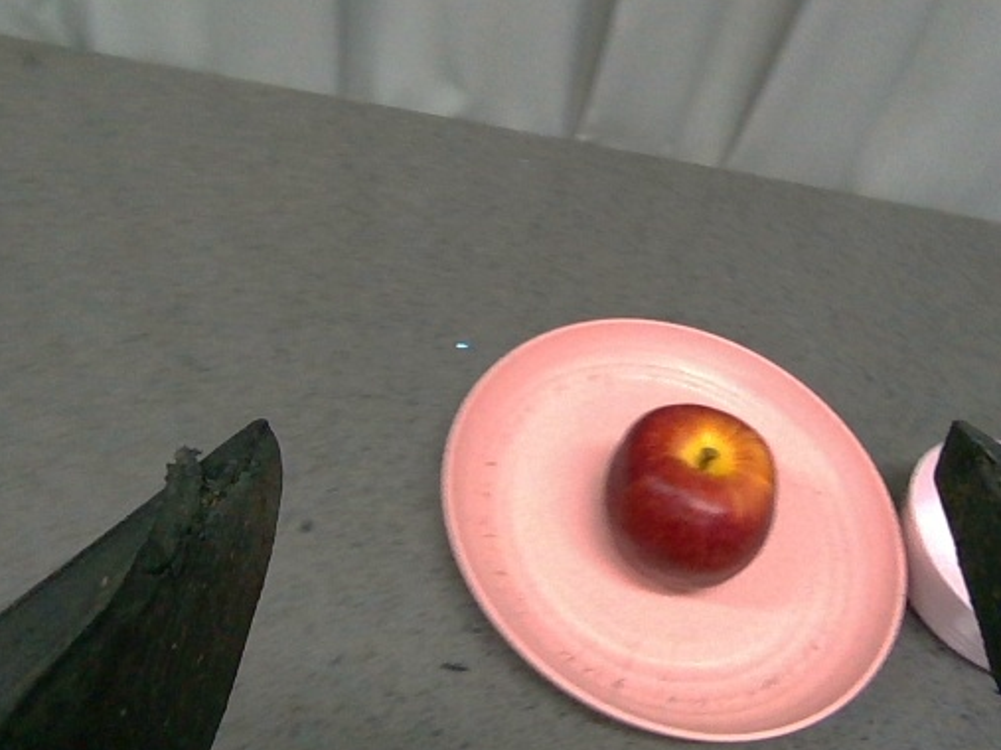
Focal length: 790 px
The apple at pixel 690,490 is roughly 7.2 cm across.
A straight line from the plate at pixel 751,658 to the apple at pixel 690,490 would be 9.3 cm long.
